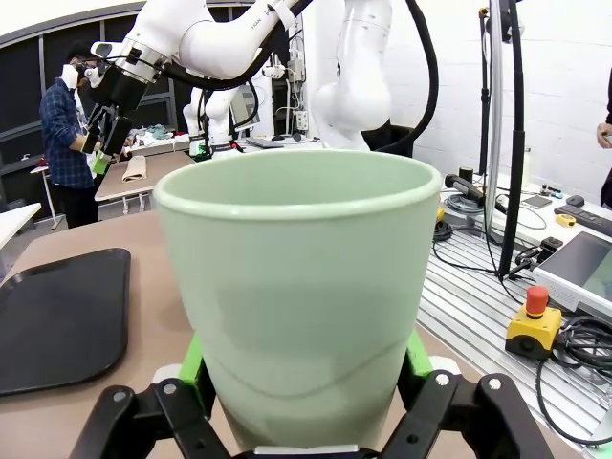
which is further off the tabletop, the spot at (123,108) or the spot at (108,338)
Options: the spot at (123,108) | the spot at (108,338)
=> the spot at (123,108)
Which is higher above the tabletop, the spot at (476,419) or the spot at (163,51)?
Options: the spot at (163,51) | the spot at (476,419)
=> the spot at (163,51)
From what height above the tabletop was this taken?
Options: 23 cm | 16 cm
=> 23 cm
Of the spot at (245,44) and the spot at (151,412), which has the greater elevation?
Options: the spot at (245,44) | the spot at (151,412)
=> the spot at (245,44)
